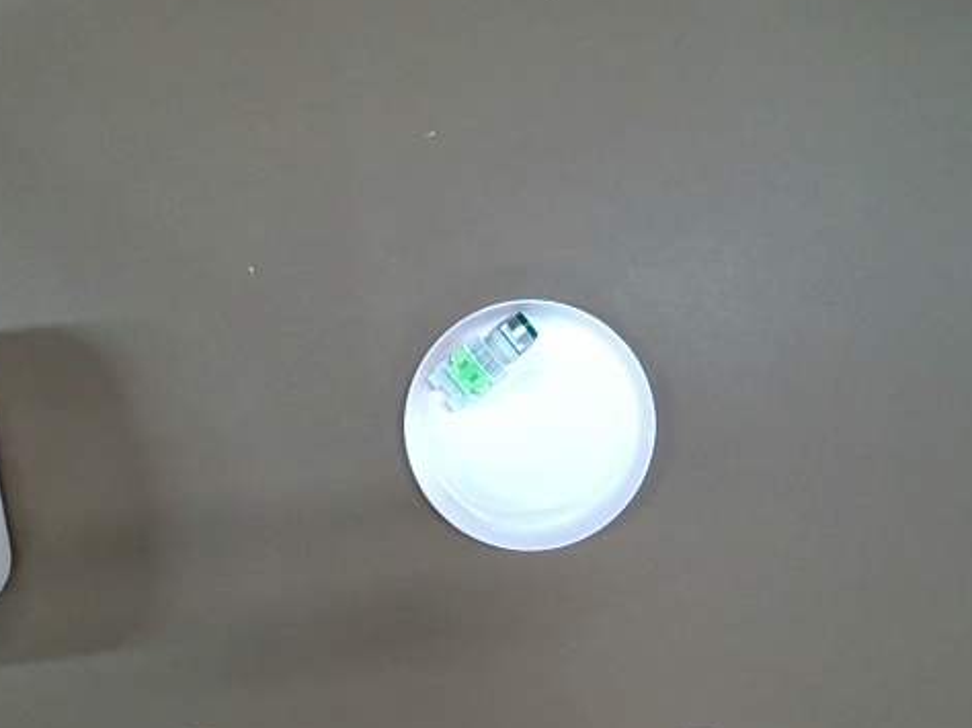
- I need the width of the pink plate.
A) 0.361 m
B) 0.187 m
- B)
